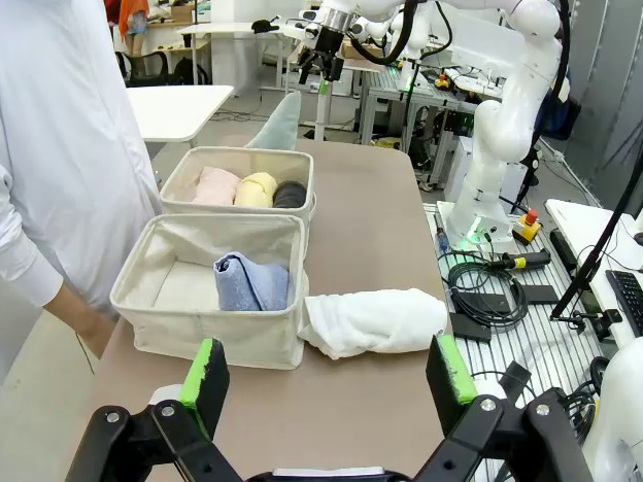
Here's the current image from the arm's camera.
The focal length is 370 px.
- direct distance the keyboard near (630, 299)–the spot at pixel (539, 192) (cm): 233
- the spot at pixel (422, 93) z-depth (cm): 211
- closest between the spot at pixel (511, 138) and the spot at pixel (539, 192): spot at pixel (511, 138)
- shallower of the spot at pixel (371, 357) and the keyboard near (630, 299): spot at pixel (371, 357)
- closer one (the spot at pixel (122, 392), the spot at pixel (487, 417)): spot at pixel (487, 417)
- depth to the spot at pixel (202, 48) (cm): 328
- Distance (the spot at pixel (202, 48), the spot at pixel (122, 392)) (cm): 365
